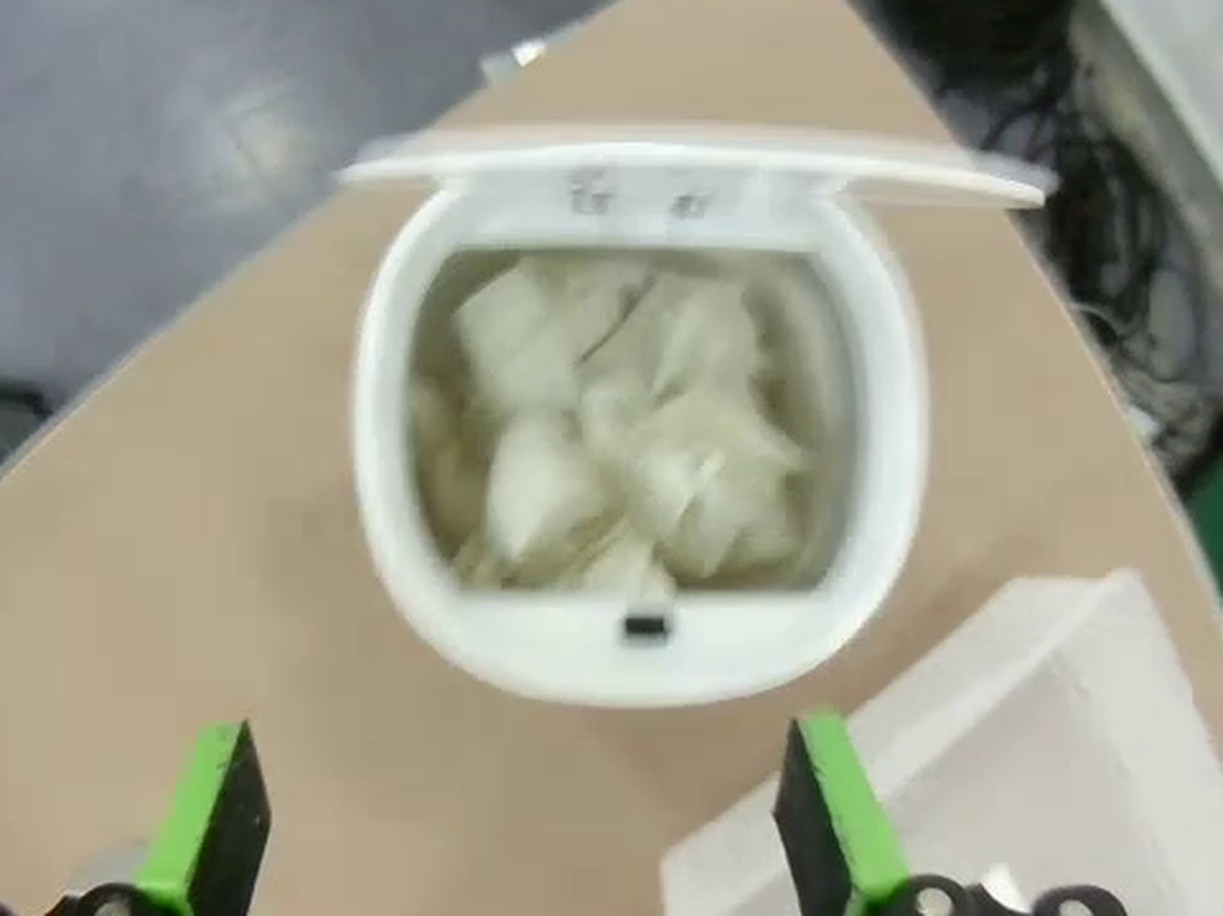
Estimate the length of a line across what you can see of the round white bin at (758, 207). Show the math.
Physical size ≈ 13.5 cm
Edge pixels: (355, 421), (927, 413)
Apparent size = √((927 − 355)² + (421 − 413)²) = 572 px
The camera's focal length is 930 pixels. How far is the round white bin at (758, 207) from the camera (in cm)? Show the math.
Depth = focal length × physical size / apparent size = 930 × 13.5 / 572 = 21.9 cm
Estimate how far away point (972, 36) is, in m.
1.145
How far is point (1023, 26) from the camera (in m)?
1.140
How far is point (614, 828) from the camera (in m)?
0.349
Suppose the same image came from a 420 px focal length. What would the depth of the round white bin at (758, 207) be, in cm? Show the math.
Depth = focal length × physical size / apparent size = 420 × 13.5 / 572 = 9.9 cm
